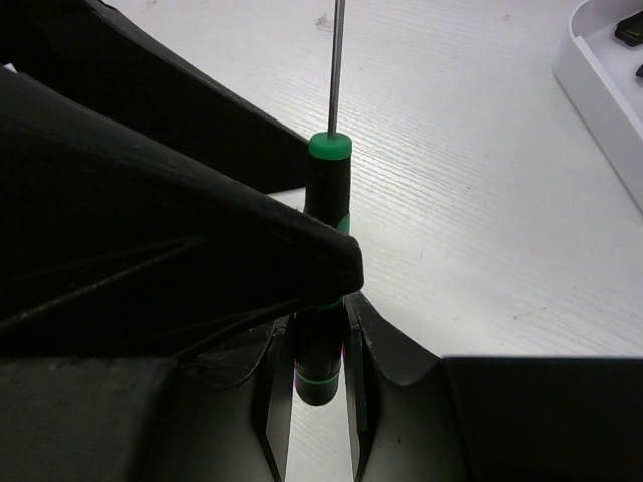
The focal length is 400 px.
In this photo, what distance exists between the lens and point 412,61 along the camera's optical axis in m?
0.296

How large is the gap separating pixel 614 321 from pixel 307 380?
20.4 cm

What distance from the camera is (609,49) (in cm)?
25.3

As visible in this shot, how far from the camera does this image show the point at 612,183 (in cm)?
24.3

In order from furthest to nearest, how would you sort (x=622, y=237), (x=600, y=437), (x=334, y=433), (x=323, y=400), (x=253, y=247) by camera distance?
(x=334, y=433)
(x=622, y=237)
(x=323, y=400)
(x=253, y=247)
(x=600, y=437)

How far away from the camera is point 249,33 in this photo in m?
0.348

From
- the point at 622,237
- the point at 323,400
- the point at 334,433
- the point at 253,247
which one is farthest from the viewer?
the point at 334,433

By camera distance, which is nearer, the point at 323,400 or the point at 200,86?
the point at 200,86

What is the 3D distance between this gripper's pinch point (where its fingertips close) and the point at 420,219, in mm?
150

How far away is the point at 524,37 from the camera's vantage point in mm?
273

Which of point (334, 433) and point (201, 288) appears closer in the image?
point (201, 288)

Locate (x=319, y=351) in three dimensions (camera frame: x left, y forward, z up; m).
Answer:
(-0.001, 0.126, -0.036)

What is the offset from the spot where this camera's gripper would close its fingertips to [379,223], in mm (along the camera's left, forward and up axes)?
(-44, 136, 32)

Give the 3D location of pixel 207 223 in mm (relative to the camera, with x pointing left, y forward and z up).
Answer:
(19, 68, 3)

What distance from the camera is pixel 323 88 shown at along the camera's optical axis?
316 millimetres

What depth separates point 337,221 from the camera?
10.4 cm

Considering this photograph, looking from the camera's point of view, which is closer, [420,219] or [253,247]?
[253,247]

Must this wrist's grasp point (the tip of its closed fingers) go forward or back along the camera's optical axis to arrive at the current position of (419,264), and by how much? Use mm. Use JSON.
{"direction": "forward", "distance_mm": 123}

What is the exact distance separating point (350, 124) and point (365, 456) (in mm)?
268

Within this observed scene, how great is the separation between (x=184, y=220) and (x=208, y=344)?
1.16 inches

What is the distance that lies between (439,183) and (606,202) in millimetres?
101

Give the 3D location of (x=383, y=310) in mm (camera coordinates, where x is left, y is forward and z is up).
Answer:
(-45, 275, -49)

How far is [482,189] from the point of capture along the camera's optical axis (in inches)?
10.49

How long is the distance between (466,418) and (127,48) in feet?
0.371

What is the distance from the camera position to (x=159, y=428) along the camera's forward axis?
3.3cm

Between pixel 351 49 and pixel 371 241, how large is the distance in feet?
0.512

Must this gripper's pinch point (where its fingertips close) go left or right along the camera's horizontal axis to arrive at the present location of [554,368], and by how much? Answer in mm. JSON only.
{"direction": "right", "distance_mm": 20}
